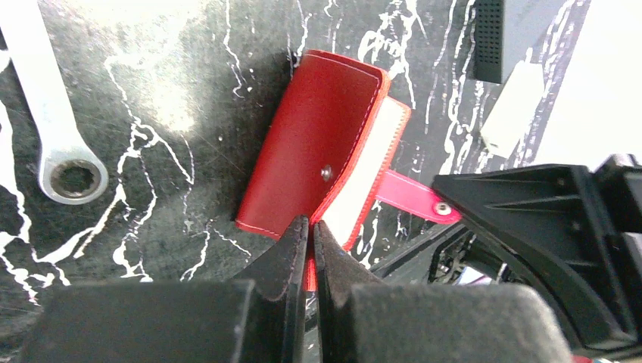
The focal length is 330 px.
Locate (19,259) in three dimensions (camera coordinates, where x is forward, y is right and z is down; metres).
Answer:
(0.128, -0.117, 0.030)

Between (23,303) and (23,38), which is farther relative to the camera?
(23,303)

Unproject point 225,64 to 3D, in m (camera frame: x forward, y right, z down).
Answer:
(0.155, -0.043, -0.057)

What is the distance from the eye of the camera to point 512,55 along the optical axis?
31.3 cm

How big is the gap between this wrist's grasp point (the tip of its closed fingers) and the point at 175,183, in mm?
69

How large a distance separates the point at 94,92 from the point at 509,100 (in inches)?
16.63

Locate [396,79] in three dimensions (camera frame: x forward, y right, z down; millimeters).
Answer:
(246, 61, -80)

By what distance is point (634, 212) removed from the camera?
0.17 meters

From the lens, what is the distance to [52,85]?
112mm

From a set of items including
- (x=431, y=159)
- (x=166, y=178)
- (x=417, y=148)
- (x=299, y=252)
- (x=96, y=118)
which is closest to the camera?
(x=299, y=252)

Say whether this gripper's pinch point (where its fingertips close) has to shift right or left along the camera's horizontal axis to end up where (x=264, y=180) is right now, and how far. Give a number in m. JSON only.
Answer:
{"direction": "left", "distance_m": 0.022}

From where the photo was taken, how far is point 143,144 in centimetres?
14.3

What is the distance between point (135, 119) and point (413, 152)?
0.24 metres

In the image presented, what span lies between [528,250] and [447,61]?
0.589ft

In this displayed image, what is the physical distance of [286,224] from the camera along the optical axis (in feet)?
0.51

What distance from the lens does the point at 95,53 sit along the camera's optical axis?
12.0 centimetres

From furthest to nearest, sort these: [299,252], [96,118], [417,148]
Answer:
[417,148]
[96,118]
[299,252]

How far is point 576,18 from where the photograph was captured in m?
0.49

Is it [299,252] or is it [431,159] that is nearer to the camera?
[299,252]

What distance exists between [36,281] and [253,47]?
0.461 ft

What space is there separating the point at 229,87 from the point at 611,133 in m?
0.68

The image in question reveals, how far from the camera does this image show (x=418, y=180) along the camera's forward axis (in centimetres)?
33.1

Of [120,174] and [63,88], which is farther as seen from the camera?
[120,174]

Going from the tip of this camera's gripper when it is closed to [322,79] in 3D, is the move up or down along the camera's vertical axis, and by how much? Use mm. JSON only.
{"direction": "up", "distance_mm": 62}

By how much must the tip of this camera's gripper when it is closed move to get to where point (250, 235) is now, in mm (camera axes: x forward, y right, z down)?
(56, -38, 14)

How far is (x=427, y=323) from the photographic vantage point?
3.1 centimetres

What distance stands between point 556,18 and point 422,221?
334 mm
